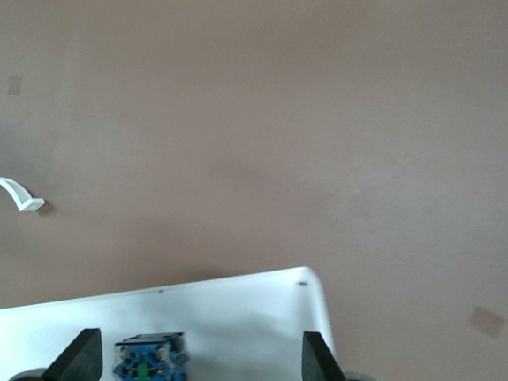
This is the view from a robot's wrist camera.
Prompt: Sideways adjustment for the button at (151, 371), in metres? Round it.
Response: 0.03 metres left or so.

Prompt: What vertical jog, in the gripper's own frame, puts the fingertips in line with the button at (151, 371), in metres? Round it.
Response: It's 0.03 metres down in the gripper's frame.

